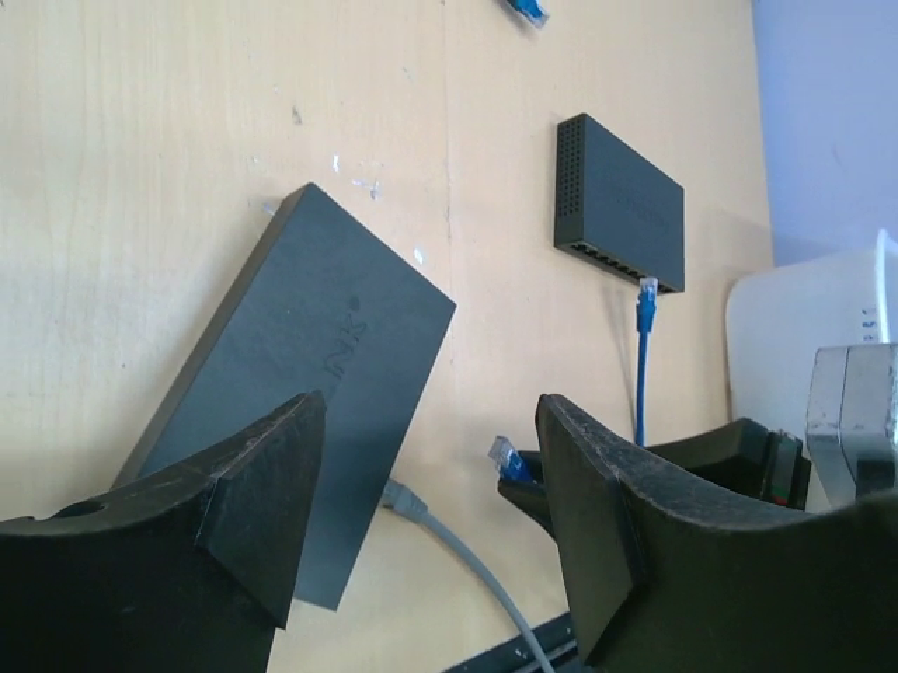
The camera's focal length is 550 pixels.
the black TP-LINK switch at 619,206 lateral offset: right by 13.2cm
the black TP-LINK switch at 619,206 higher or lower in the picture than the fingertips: higher
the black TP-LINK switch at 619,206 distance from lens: 41.1cm
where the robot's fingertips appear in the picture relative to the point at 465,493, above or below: above
